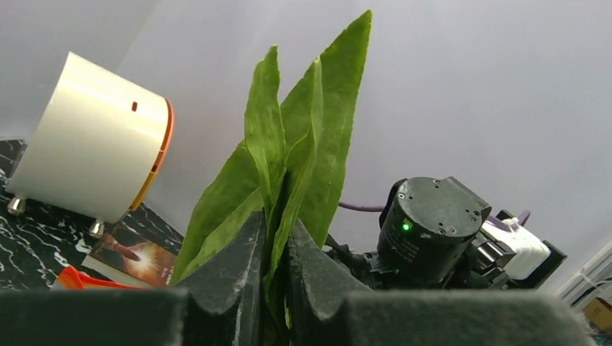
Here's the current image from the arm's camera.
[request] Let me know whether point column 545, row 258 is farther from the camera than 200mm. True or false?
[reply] true
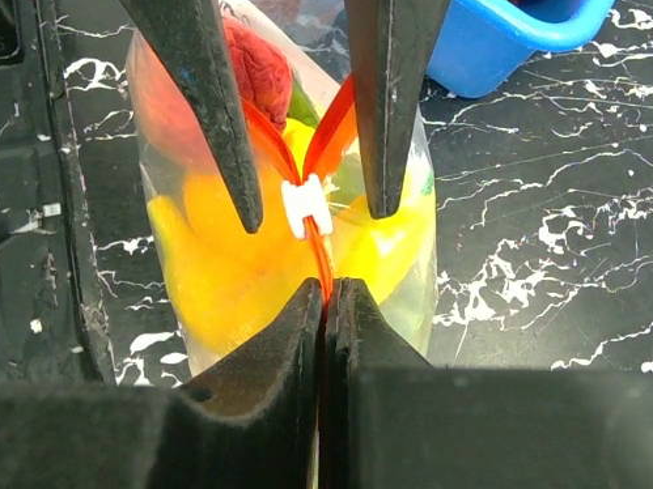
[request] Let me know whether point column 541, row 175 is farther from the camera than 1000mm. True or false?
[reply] false
